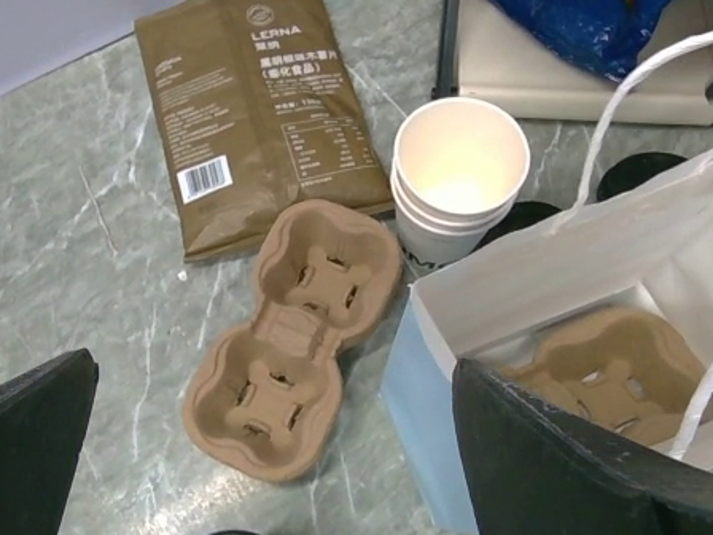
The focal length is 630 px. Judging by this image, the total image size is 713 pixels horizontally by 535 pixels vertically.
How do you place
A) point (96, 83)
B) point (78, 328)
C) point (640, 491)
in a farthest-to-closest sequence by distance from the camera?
point (96, 83) → point (78, 328) → point (640, 491)

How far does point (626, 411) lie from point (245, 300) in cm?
31.4

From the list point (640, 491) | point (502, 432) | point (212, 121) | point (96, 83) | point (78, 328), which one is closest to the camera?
point (640, 491)

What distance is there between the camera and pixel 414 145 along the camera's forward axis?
43.3 centimetres

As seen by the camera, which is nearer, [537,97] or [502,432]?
[502,432]

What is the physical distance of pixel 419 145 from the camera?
1.422 ft

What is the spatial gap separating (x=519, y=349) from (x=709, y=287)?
0.474ft

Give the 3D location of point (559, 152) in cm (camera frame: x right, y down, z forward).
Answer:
(18.4, -10.5, 59.4)

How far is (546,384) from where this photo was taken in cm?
47.3

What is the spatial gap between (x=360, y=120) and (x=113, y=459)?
36.6 centimetres

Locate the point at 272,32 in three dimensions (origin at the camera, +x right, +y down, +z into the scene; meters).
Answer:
(-0.081, -0.226, 0.605)

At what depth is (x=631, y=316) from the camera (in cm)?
48.7

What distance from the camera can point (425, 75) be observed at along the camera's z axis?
0.62m

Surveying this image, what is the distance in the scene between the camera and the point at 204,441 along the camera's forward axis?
430mm

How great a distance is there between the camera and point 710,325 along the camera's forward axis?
45.1 centimetres

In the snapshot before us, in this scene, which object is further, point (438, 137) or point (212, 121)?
point (212, 121)

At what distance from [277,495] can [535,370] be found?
8.67 inches

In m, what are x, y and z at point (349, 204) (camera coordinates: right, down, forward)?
(-0.007, -0.054, 0.542)

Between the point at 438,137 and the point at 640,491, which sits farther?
the point at 438,137

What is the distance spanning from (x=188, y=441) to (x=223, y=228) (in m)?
0.18

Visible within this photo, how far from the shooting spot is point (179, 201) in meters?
0.55

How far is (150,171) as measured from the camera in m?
0.58

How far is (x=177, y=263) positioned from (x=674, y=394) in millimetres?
409
